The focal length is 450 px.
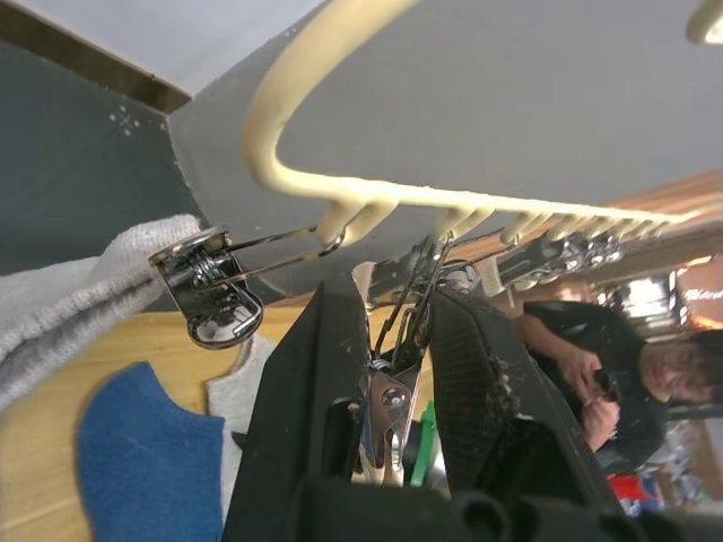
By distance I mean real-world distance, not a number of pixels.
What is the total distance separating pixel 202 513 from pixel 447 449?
11.02 inches

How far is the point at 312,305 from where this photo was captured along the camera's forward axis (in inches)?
3.19

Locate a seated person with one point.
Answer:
(588,349)

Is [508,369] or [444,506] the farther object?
[508,369]

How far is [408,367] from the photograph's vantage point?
110 mm

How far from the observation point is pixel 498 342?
7.3 centimetres

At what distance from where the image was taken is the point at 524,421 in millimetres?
62

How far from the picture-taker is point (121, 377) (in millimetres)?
291

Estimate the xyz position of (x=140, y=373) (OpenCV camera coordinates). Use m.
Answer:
(-0.153, 0.070, 0.302)

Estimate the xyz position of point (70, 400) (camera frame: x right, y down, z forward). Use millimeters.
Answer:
(-180, 80, 270)

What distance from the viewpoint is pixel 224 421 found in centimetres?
33.0

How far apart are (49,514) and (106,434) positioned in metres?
0.047

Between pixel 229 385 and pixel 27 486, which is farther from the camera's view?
pixel 229 385

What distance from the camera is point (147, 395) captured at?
29.6 centimetres

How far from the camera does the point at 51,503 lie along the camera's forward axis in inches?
9.57

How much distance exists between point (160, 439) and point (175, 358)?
62 mm

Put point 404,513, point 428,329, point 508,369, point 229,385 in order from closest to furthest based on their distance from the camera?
1. point 404,513
2. point 508,369
3. point 428,329
4. point 229,385

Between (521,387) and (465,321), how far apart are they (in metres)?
0.017

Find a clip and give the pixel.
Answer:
(210, 296)
